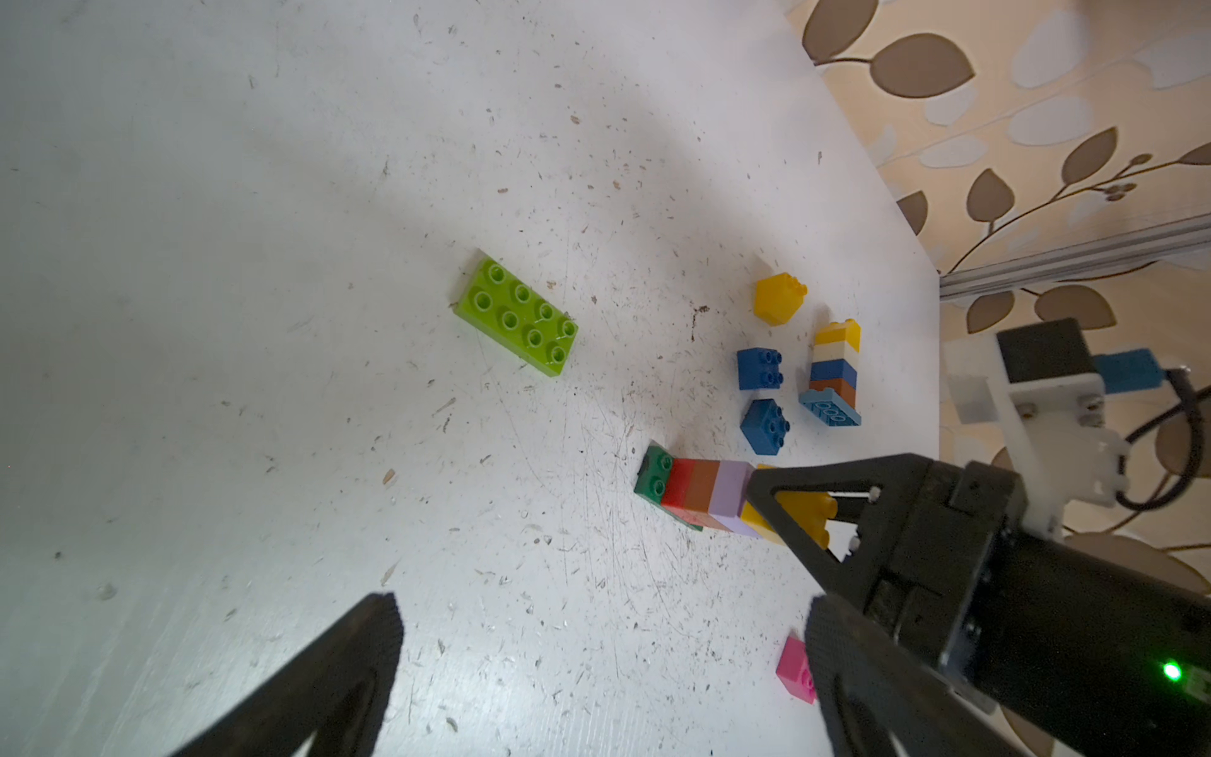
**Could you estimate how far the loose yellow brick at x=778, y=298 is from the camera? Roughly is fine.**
Close to 37 cm.

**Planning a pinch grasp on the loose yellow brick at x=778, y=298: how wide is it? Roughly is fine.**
4 cm wide.

